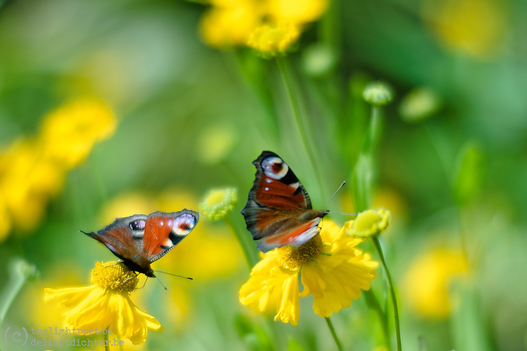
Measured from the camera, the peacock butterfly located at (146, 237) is 27 cm away.
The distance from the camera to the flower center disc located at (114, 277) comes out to 28 cm.
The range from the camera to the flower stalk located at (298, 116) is 31 cm.
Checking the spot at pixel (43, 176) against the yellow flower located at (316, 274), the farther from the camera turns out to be the spot at pixel (43, 176).
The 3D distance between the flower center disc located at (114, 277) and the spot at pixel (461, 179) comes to 14 cm.
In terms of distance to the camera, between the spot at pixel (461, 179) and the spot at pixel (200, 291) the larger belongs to the spot at pixel (200, 291).
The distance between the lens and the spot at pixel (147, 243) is 27 cm.
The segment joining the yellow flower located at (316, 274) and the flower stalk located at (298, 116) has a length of 7 cm.
